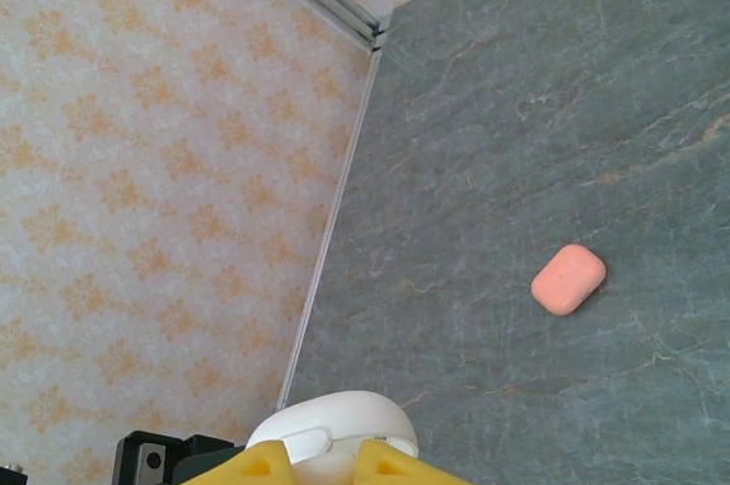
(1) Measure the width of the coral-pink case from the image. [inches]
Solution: 2.4
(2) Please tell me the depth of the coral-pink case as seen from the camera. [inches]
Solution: 16.5
